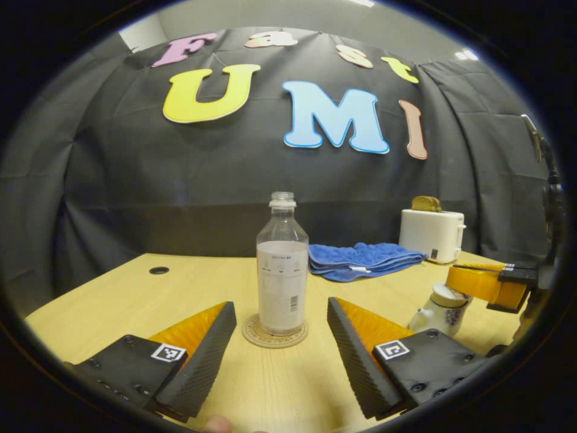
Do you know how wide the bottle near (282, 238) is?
approx. 5.7cm
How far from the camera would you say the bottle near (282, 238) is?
approx. 20.5cm
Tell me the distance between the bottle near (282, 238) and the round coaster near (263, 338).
approx. 16.2cm
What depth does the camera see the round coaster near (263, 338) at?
approx. 21.3cm
